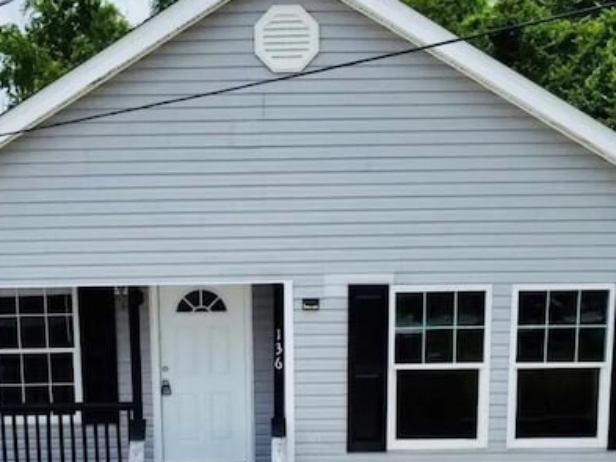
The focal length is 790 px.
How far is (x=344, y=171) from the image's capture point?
22.6ft

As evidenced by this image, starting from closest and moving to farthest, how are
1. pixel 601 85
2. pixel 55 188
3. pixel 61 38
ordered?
pixel 55 188 < pixel 601 85 < pixel 61 38

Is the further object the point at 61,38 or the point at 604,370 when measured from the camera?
the point at 61,38

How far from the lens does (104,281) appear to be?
6.88m

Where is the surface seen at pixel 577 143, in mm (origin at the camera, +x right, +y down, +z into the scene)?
(2345, -764, 6860)

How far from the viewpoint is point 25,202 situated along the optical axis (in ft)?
22.2

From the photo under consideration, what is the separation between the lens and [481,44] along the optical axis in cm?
2030

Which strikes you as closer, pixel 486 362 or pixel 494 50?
pixel 486 362

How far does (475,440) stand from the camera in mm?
7378

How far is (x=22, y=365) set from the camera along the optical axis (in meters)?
7.82

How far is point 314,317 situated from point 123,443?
243 centimetres

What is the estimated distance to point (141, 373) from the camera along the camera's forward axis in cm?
761

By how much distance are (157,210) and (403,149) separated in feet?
7.24

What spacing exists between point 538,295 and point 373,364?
5.34 feet

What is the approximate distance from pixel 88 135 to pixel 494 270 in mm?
3742

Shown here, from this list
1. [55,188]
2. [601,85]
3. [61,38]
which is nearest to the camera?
[55,188]

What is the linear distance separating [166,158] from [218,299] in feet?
5.92

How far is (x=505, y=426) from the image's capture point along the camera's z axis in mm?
7339

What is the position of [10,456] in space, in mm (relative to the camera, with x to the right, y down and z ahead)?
(-2966, 2248, 7845)

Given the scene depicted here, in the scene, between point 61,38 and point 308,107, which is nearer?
point 308,107

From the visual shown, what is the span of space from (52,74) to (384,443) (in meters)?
19.1

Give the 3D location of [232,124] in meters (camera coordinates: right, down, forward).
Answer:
(-0.65, -0.91, 6.75)

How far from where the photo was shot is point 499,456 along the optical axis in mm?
7391
